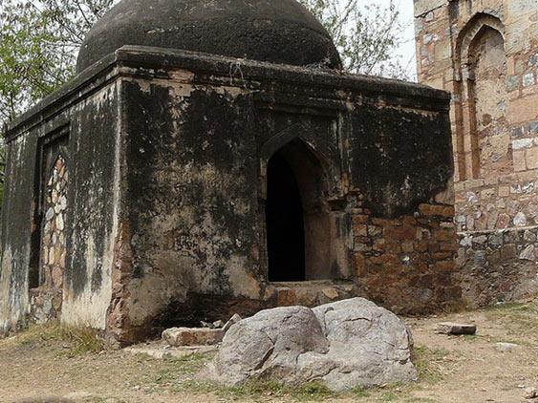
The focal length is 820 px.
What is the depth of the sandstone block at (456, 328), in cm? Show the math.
Edges: (435, 328), (476, 330)
Actual size ~ 31.4 cm
Size in pixels = sqrt((476 - 435)**2 + (330 - 328)**2) = 41 px
Distance from the camera = focal length * actual size / size in pixels = 820 * 31.4 / 41 = 628.0 cm
